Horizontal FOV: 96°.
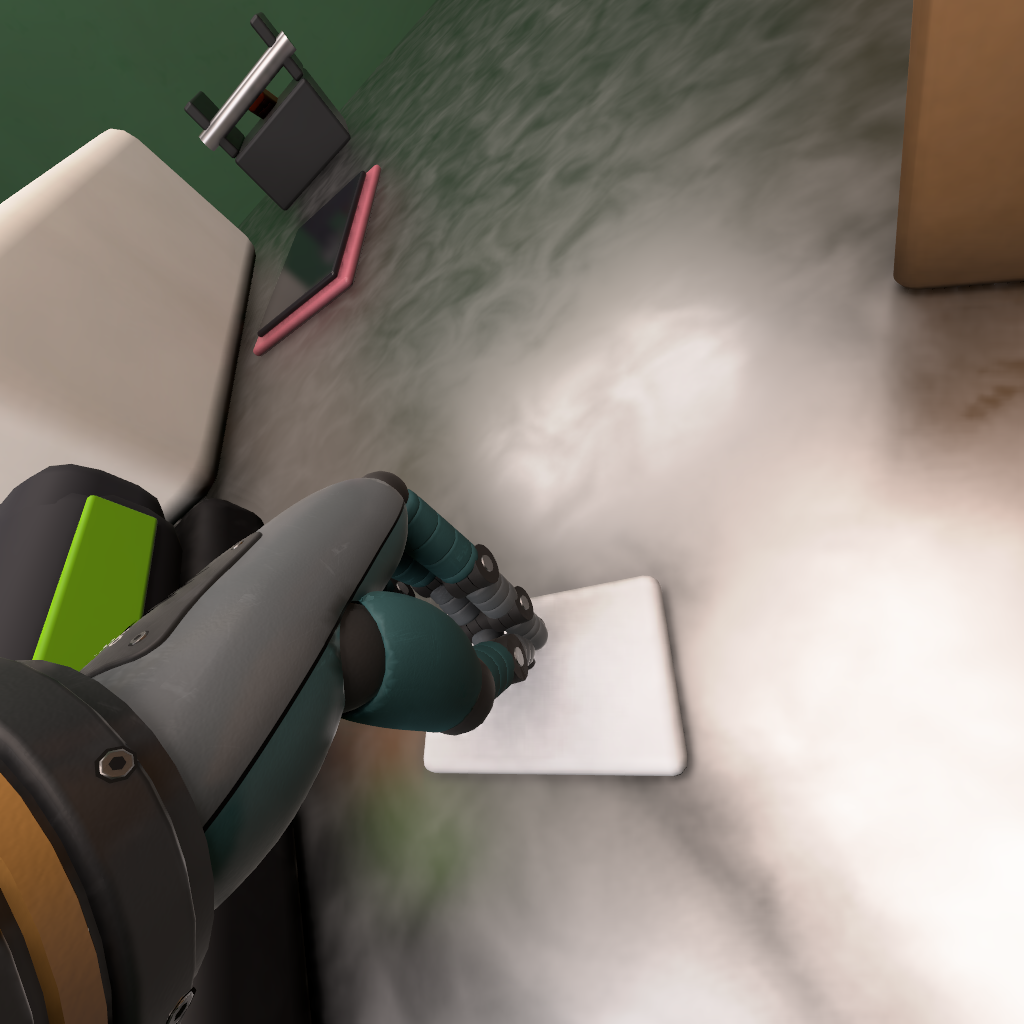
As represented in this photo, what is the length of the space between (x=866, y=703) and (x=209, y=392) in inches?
29.66

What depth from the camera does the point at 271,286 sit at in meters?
0.88

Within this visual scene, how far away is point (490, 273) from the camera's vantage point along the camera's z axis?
0.43 metres

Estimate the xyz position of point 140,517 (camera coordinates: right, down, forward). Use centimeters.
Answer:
(-27.7, 0.4, 34.2)

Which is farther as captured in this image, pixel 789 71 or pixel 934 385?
pixel 789 71

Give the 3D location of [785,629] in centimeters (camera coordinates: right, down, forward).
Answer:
(10.6, 4.6, 17.8)

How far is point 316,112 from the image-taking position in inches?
40.25

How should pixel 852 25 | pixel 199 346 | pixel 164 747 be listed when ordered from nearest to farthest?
pixel 164 747 < pixel 852 25 < pixel 199 346

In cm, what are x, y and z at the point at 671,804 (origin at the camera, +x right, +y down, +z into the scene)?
(6.0, 11.1, 17.4)

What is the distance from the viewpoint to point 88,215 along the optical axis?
25.13 inches

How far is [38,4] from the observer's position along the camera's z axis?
54.16 inches

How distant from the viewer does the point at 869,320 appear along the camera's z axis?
212 mm

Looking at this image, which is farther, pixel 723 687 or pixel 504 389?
pixel 504 389

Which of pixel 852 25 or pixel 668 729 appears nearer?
pixel 668 729

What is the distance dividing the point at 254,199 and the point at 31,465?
6.280ft

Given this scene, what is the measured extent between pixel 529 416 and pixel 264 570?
0.24 metres

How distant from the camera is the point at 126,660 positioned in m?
0.07

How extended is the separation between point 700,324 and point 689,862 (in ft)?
0.85

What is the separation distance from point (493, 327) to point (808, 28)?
301mm

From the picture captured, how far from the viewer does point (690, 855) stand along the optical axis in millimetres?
165

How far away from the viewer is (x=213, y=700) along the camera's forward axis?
0.07 metres

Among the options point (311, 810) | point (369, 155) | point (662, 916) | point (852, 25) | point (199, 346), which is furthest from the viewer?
point (369, 155)

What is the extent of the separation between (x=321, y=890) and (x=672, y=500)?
0.898 ft
